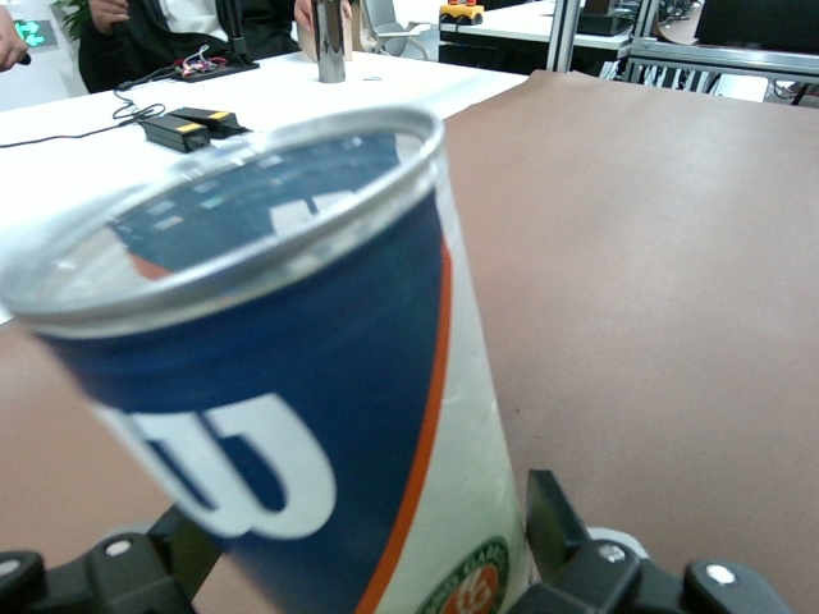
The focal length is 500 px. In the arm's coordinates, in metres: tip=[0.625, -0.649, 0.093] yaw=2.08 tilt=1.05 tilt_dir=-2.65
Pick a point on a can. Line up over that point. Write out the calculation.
Can: pixel (260, 312)
Where the gripper would land: below the image
Error right in the image: about -0.014 m
Error up in the image: about -0.036 m (as if seen from straight overhead; perspective puts the point's pixel above the landing spot)
Image right, in the arm's axes = (cos(yaw), sin(yaw)) = (cos(2.08), sin(2.08)) = (-0.487, 0.873)
Image up, in the arm's axes = (-sin(yaw), cos(yaw)) = (-0.873, -0.487)
Move = error right * image right + error up * image up = -0.014 * (-0.487, 0.873) + (-0.036) * (-0.873, -0.487) = (0.038, 0.005) m
Goal = tip + move = (0.625, -0.649) + (0.038, 0.005) = (0.663, -0.644) m
Distance to move = sqrt(0.038^2 + 0.005^2) = 0.038 m
Lined up already (within 0.02 m)? 0.038 >= 0.02, so no
